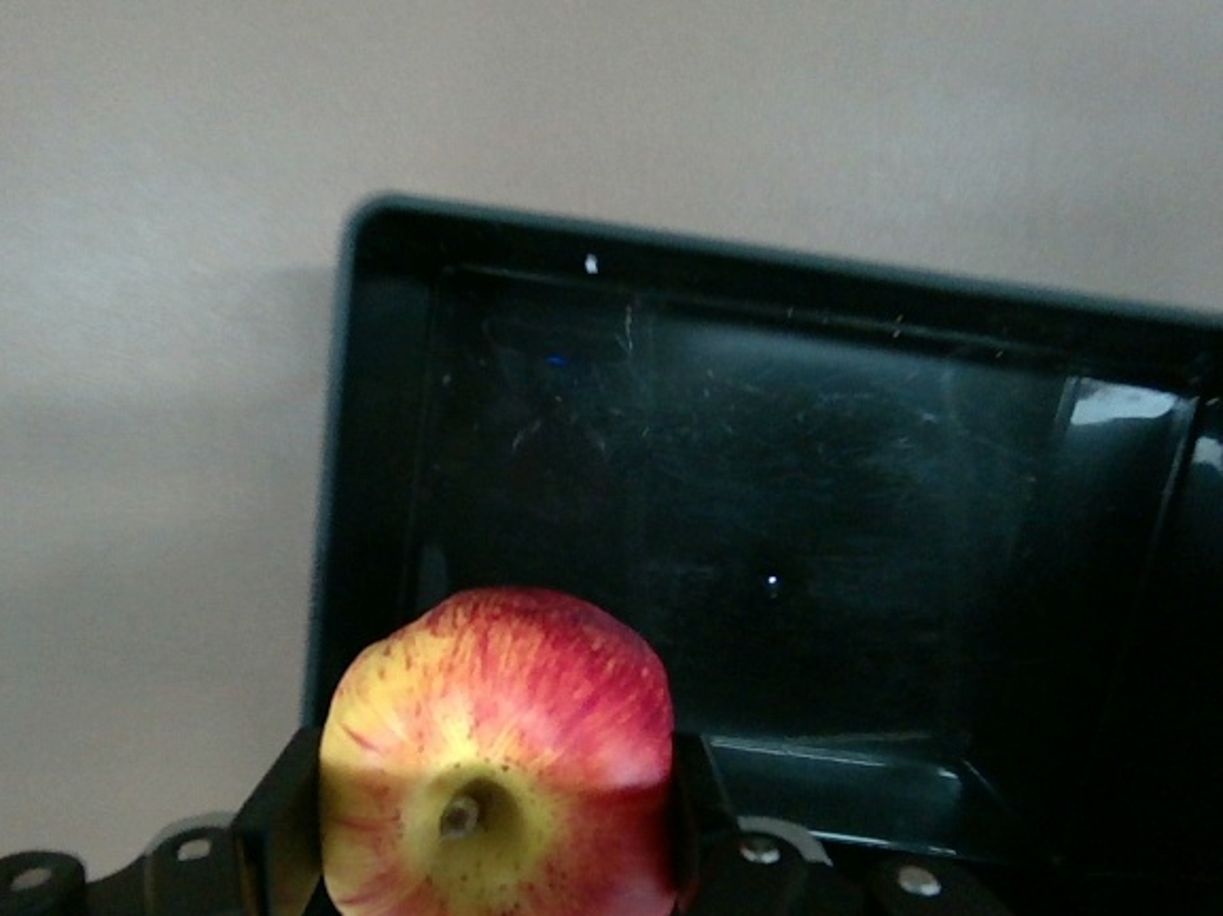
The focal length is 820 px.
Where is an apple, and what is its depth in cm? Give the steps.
Position in the image: (494, 743)
Edge pixels: (321, 786), (668, 786)
Size in the image = 668 - 321 = 347 px
Real size ≈ 5.9 cm
Depth = focal length · real size / size in the image = 820 · 5.9 / 347 = 13.9 cm
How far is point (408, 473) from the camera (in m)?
0.318
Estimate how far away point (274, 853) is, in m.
0.125
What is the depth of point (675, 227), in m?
0.312
